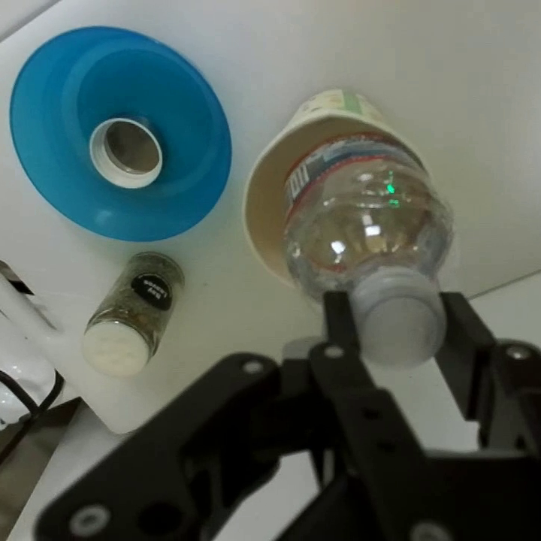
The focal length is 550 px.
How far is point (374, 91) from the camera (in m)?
0.321
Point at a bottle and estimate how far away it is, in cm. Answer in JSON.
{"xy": [366, 219], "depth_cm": 18.3}
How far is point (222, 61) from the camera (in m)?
0.318
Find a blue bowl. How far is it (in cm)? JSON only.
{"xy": [53, 151], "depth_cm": 32.4}
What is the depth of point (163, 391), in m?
0.454
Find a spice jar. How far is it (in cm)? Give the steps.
Location: (137, 311)
Opposite edges: (106, 295), (163, 333)
Apparent size = sqrt((163 - 106)**2 + (333 - 295)**2) = 69 px
Physical size ~ 4.1 cm
Distance from the camera = focal length * physical size / apparent size = 550 * 4.1 / 69 = 32.7 cm
